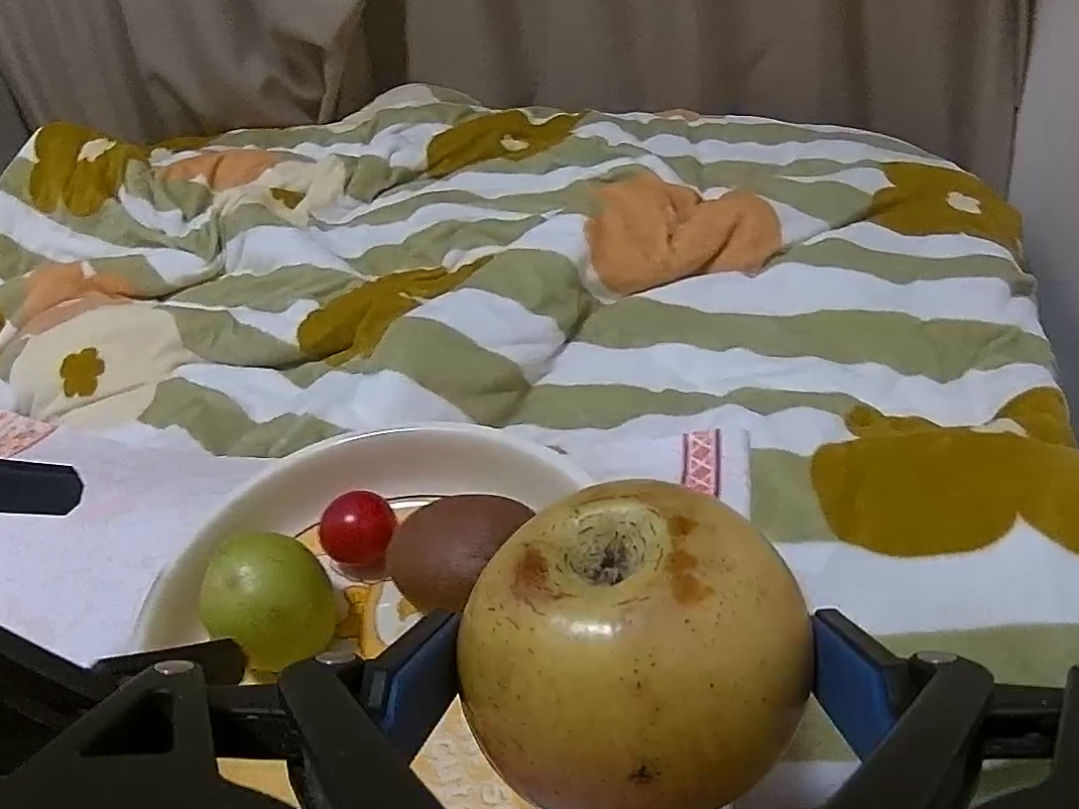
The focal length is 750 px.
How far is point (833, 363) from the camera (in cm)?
65.5
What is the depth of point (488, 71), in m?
1.247
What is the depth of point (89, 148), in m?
0.920
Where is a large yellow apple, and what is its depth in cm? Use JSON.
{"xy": [635, 645], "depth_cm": 10.8}
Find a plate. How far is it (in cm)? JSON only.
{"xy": [421, 456], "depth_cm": 30.5}
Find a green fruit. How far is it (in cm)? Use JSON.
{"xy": [270, 597], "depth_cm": 23.0}
